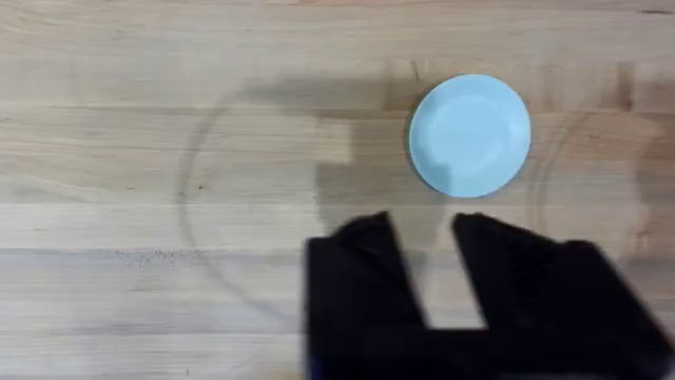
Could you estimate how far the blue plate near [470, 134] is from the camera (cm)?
36.4 cm.

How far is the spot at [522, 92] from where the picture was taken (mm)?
363 mm.

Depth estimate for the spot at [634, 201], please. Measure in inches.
15.1 in.

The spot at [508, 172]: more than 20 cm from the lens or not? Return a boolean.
True

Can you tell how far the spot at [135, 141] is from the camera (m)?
0.365 m.

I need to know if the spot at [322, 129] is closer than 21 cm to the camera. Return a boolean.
False

